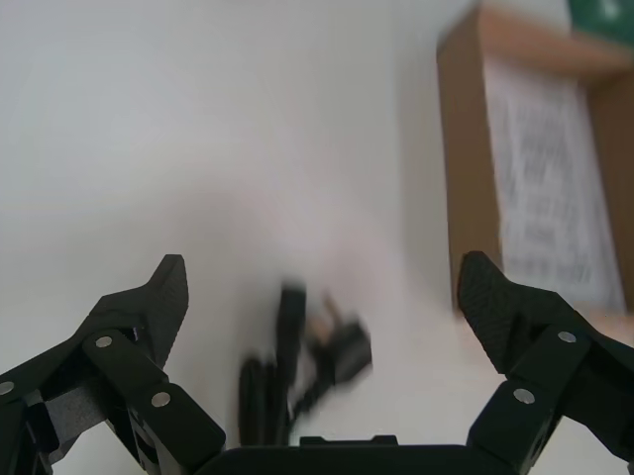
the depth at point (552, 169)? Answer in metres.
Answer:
I'd say 0.374 m.
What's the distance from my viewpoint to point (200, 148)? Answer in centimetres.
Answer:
Point (200, 148) sits about 25.3 cm away.
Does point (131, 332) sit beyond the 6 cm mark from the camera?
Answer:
yes
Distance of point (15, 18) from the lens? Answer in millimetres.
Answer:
226 mm or so.
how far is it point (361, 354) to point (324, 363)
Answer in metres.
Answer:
Looks like 0.021 m.
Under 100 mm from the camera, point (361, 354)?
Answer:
no
